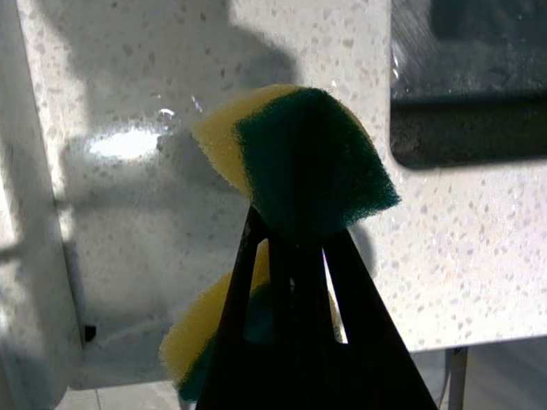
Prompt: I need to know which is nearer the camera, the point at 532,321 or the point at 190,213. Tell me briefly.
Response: The point at 190,213, by the look of it.

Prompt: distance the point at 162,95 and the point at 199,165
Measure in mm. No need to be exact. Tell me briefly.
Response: Looks like 35 mm.

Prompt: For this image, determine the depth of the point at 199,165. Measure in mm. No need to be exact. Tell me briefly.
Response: Roughly 207 mm.

